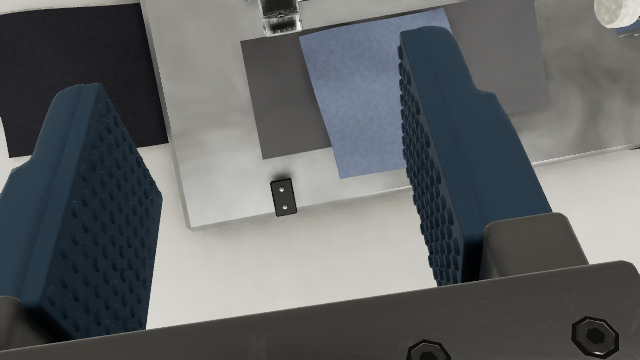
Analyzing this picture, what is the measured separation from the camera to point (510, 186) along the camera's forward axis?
0.084 meters

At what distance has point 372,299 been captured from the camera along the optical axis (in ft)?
0.223

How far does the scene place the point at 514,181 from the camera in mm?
84

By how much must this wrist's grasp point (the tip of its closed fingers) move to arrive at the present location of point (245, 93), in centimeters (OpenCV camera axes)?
(-3.8, -4.5, 25.4)

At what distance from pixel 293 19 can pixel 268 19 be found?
0.033ft

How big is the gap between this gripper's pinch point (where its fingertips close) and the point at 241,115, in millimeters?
260

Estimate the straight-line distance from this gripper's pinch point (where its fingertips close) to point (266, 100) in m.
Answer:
0.259

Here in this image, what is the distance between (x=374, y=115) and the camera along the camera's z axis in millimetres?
388

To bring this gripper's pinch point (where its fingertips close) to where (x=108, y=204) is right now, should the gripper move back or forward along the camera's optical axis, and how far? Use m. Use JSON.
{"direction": "back", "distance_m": 0.020}

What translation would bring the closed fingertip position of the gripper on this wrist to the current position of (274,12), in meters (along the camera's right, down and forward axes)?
(-0.006, -0.055, 0.102)

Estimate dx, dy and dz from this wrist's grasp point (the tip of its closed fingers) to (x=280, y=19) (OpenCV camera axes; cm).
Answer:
(-0.4, -5.2, 10.4)

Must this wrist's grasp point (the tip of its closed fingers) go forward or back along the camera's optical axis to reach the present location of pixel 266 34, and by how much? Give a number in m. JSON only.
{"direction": "forward", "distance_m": 0.105}

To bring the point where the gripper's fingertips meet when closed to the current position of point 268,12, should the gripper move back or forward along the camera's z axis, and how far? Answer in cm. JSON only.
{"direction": "forward", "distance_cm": 10.2}

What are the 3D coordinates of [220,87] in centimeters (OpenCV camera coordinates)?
(-6.6, -6.2, 38.3)

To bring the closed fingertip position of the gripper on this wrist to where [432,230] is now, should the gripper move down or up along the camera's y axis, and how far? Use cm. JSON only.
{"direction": "down", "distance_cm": 2.2}

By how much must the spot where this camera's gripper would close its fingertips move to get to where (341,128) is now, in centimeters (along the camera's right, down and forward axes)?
(2.6, -2.2, 25.7)

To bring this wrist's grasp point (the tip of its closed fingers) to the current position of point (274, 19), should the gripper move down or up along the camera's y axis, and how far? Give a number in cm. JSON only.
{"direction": "up", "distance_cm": 5.2}

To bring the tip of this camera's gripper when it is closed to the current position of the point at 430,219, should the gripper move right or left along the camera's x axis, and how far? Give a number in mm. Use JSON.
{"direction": "right", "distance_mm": 33}
